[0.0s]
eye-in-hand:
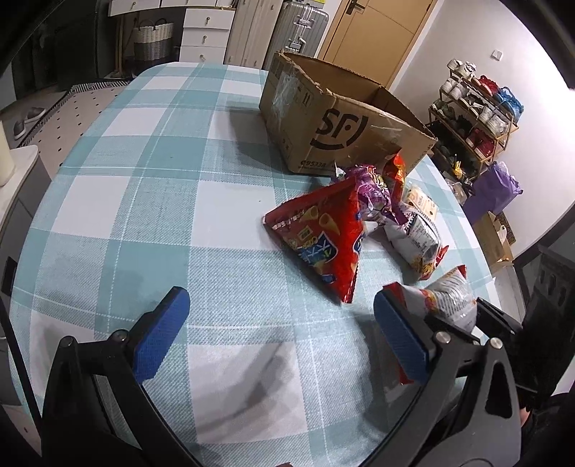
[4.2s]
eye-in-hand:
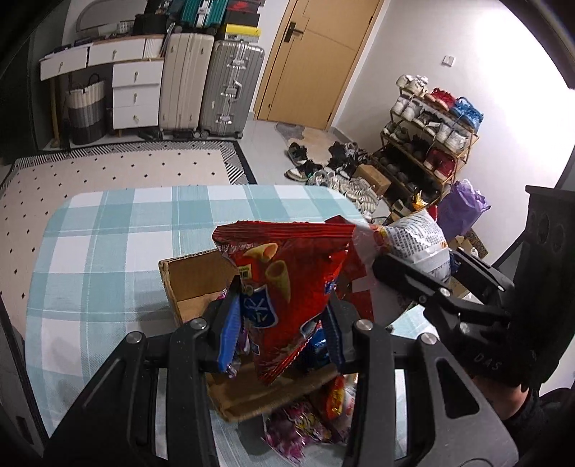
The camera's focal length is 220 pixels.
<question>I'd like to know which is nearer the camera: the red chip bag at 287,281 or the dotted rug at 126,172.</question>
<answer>red chip bag</answer>
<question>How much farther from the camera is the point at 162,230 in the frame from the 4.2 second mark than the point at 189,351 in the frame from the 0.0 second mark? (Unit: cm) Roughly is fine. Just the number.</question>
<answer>24</answer>
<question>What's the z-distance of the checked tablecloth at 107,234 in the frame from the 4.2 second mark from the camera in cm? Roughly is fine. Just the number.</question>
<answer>33</answer>
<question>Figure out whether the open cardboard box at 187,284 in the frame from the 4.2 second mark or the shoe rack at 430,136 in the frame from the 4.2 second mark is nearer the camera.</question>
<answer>open cardboard box</answer>
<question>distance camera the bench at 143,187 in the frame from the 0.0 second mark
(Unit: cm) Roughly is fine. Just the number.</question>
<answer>21</answer>
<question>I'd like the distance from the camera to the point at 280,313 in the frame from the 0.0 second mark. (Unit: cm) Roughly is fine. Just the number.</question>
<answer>19</answer>
